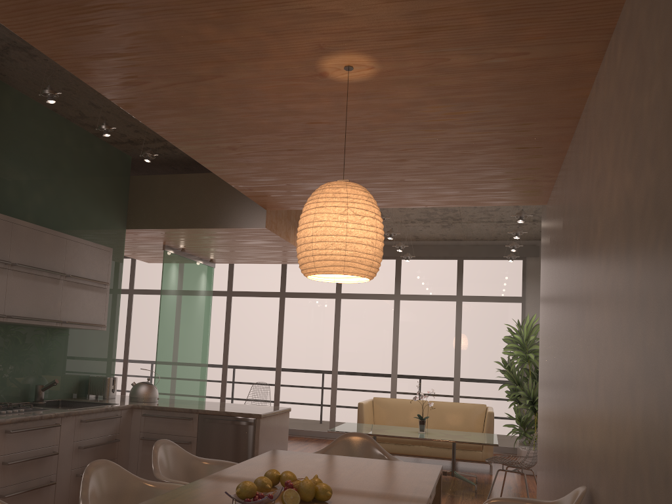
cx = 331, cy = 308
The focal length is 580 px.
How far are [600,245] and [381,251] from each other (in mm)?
964

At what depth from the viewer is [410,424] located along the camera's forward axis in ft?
27.0

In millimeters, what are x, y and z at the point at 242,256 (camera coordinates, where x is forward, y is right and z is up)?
(7461, -1150, 661)

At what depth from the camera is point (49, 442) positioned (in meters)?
4.10

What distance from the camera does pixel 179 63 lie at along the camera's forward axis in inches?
112

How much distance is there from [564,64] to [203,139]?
2.26 m

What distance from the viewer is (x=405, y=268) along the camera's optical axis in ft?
32.0

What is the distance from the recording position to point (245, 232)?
594 cm

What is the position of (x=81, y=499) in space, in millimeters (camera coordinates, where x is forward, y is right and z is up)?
(2454, -1060, -811)

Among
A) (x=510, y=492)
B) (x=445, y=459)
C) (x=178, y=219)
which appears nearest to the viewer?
(x=178, y=219)

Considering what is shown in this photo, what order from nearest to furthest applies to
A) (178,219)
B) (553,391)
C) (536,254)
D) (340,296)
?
(553,391) → (178,219) → (536,254) → (340,296)

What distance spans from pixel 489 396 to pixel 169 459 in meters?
6.77

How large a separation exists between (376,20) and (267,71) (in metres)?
0.70

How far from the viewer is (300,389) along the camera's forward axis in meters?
10.0

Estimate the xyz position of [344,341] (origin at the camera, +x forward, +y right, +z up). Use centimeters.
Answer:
(989, 22, -57)

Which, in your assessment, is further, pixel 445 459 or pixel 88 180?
pixel 445 459

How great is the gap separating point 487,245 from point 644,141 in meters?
7.73

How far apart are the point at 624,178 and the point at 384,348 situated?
7651 millimetres

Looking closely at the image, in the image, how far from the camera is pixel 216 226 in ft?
19.0

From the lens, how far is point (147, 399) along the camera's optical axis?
208 inches

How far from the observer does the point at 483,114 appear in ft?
10.7

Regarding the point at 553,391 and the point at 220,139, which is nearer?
the point at 220,139
